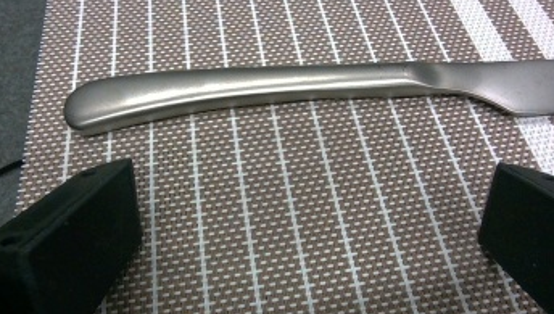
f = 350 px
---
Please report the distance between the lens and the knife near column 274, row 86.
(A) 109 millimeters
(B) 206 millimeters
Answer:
(A) 109 millimeters
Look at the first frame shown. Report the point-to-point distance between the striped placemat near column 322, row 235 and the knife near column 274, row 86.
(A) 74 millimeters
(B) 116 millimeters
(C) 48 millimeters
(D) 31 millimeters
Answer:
(C) 48 millimeters
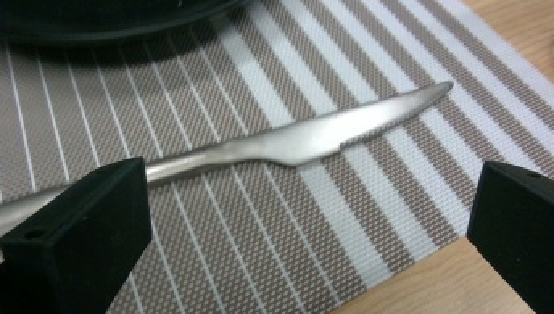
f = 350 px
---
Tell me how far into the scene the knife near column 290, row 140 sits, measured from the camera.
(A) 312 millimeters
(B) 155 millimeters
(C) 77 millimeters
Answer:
(B) 155 millimeters
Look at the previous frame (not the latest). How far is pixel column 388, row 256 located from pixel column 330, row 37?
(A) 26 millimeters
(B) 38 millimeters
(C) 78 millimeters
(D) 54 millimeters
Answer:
(C) 78 millimeters
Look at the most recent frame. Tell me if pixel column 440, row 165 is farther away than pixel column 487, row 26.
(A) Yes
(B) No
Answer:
(B) No
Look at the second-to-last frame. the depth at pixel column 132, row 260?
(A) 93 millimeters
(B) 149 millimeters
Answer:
(A) 93 millimeters
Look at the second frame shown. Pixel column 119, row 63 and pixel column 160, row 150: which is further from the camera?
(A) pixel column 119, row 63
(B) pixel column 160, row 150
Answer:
(A) pixel column 119, row 63
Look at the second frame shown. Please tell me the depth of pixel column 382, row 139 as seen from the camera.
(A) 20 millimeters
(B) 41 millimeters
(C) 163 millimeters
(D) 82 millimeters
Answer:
(C) 163 millimeters
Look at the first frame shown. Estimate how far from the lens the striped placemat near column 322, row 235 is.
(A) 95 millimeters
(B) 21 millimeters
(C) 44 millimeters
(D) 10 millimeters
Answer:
(A) 95 millimeters
